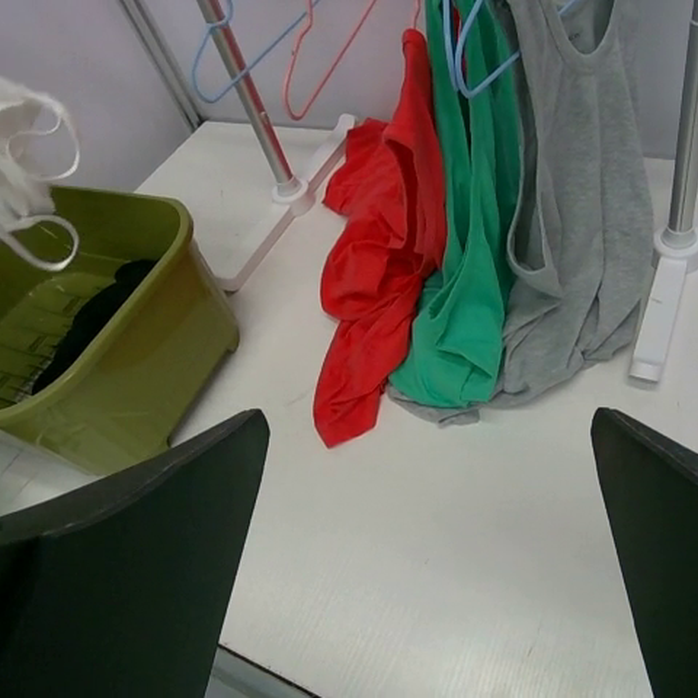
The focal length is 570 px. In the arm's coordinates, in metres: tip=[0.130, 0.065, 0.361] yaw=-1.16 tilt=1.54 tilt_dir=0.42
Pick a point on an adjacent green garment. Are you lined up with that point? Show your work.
Adjacent green garment: pixel (451, 367)
Going straight down, the gripper lands at: (513, 663)
Gap right in the image ≈ -0.035 m
Gap up in the image ≈ 0.244 m
Image right, in the arm's axes = (cos(yaw), sin(yaw)) = (cos(-1.16), sin(-1.16)) = (0.399, -0.917)
Image up, in the arm's axes = (-sin(yaw), cos(yaw)) = (0.917, 0.399)
Move = gap right × image right + gap up × image up = -0.035 × (0.399, -0.917) + 0.244 × (0.917, 0.399) = (0.210, 0.129) m
Target = tip + move = (0.130, 0.065) + (0.210, 0.129) = (0.340, 0.194) m
Distance to move = √(0.210² + 0.129²) = 0.246 m
Lined up (within 0.02 m)? 0.246 ≥ 0.02, so no
